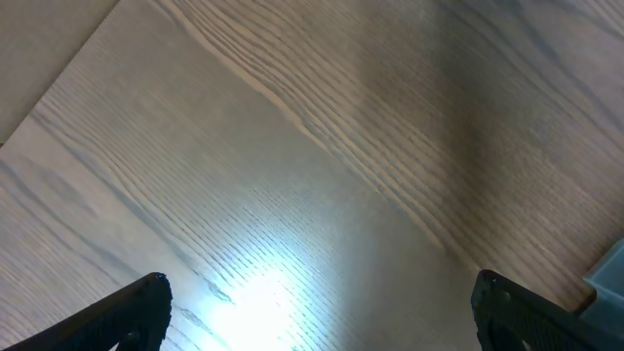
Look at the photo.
> Estimate how much forward motion is left before the fingertips draw even with the bin located at (608, 278). In centimeters, please. Digits only.
17
> Is the gripper more to the left than the bin located at (608, 278) is? True or false?
True
